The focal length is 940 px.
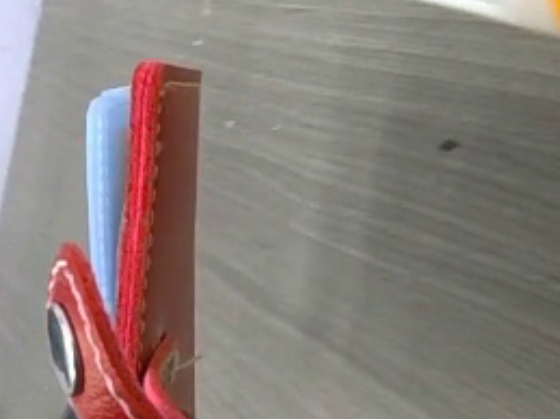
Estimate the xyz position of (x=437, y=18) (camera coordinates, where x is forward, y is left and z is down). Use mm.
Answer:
(308, -48, -58)

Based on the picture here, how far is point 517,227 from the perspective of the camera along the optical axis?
267 mm

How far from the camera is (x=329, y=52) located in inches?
13.88

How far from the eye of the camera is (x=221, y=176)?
0.405 metres

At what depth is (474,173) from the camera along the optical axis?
0.934ft

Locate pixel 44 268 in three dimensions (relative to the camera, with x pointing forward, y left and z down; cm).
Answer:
(56.5, 14.6, 3.7)

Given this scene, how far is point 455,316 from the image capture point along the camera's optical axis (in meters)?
0.281

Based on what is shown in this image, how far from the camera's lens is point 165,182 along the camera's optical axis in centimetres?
12.1

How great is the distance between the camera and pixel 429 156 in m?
0.301

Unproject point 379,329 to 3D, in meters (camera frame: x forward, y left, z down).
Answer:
(0.305, -0.031, 0.039)

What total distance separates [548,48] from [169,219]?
176 mm

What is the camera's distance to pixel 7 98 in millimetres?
696

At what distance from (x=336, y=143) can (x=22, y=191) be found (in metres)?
0.341

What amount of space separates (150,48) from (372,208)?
0.206 meters

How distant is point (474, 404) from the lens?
268 mm
